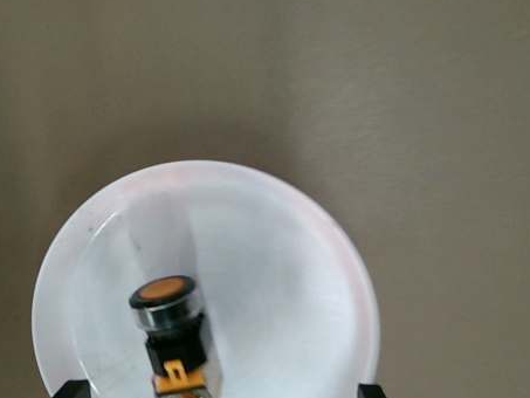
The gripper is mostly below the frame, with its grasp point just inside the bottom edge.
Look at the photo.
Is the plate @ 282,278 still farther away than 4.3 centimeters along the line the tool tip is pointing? Yes
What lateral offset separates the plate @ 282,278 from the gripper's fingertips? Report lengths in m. Right 0.025 meters
